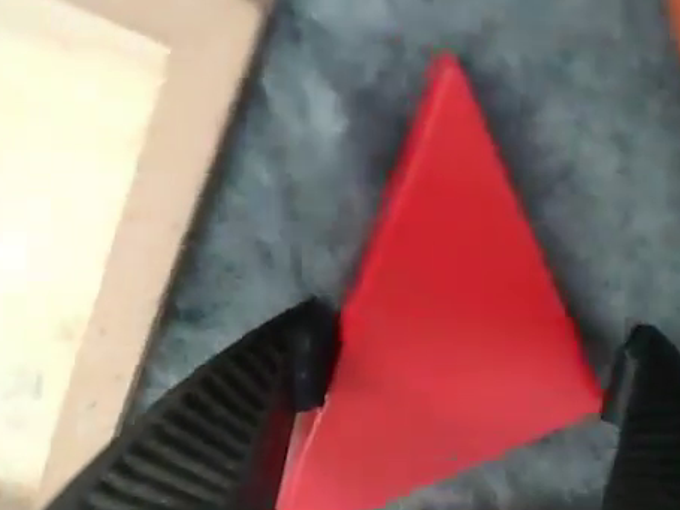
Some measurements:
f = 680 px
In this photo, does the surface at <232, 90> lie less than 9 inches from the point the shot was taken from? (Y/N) Y
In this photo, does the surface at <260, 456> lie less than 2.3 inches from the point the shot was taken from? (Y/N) N
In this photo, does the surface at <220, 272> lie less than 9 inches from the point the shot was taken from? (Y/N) Y
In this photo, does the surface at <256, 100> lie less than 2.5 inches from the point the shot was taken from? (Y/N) N
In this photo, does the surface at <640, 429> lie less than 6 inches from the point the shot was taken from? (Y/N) Y
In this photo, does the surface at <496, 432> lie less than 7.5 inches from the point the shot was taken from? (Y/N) Y
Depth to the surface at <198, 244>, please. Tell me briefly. About 4.6 inches from the camera.
